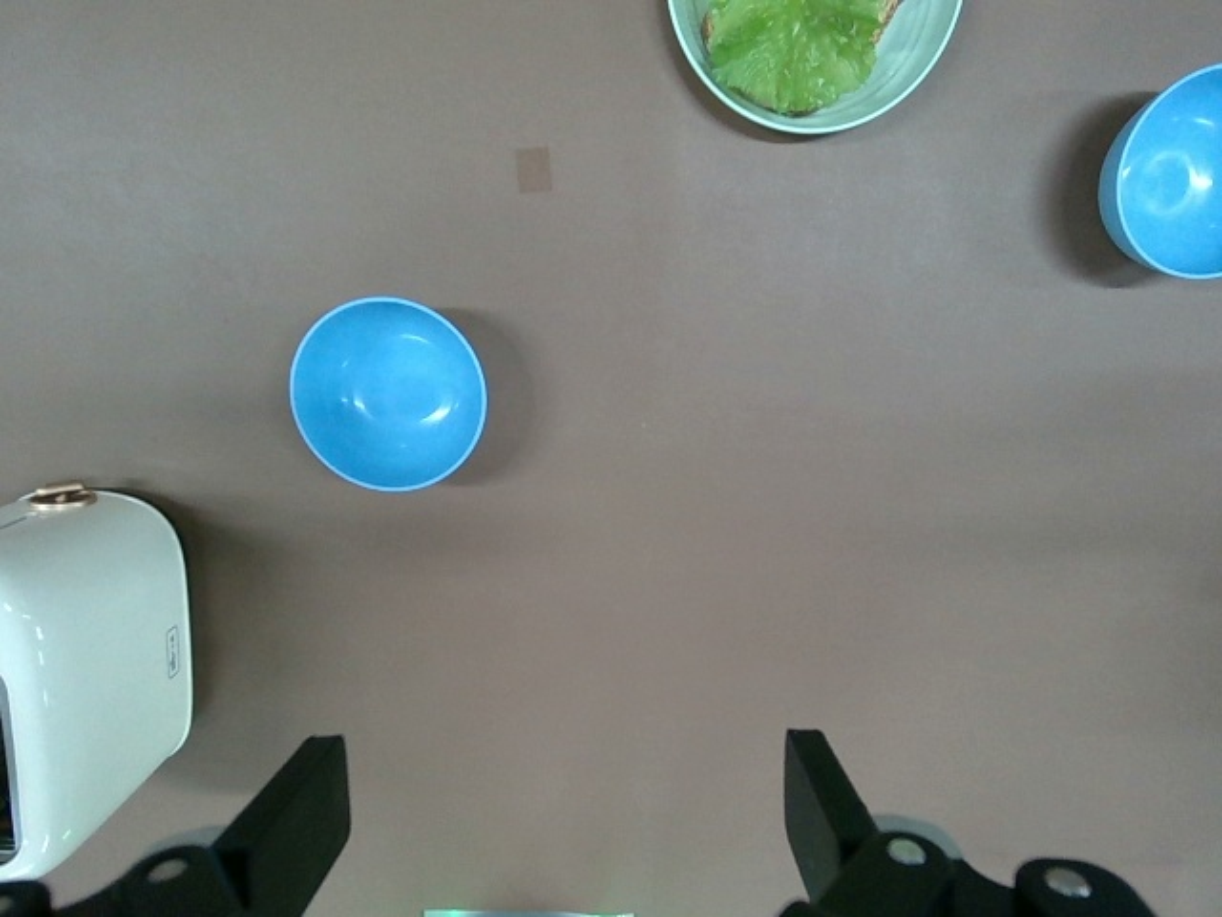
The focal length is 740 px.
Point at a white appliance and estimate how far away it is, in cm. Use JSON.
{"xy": [96, 635], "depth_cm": 48.1}
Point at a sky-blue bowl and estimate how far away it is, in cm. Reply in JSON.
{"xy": [388, 390], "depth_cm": 55.1}
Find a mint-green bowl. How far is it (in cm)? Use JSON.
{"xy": [913, 39], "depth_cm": 50.5}
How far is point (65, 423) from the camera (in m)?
0.561
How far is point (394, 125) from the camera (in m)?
0.518
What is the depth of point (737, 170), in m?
0.529
